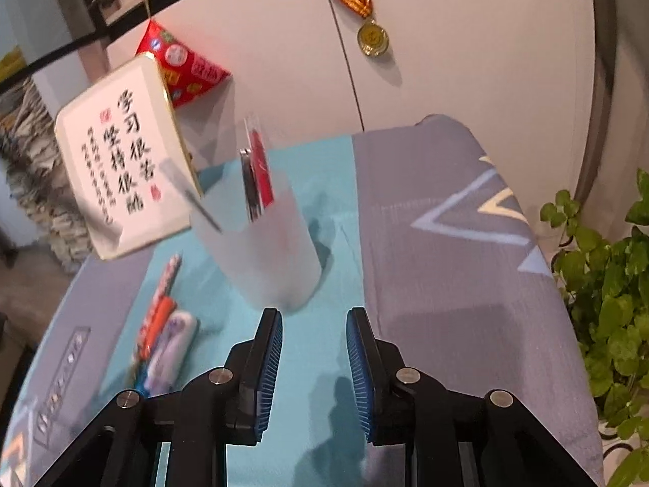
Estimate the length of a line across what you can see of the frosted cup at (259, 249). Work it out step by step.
Physical span ≈ 11.5 cm
Edge pixels: (228, 176), (285, 311)
Span in the image = √((285 − 228)² + (311 − 176)²) = 147 px
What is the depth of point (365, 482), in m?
0.136
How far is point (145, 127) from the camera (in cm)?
33.4
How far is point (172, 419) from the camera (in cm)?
6.5
